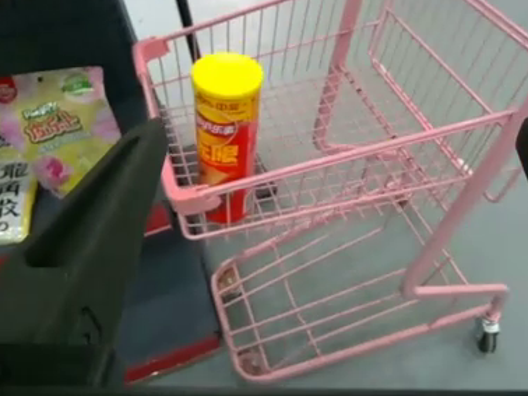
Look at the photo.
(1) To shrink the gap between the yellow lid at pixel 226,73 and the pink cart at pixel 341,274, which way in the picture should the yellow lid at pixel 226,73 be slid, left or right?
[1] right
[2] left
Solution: [1] right
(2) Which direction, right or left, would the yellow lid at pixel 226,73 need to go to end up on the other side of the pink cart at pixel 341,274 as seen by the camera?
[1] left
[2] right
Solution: [2] right
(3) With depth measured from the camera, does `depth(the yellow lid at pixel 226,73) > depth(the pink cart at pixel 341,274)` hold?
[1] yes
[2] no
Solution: [2] no
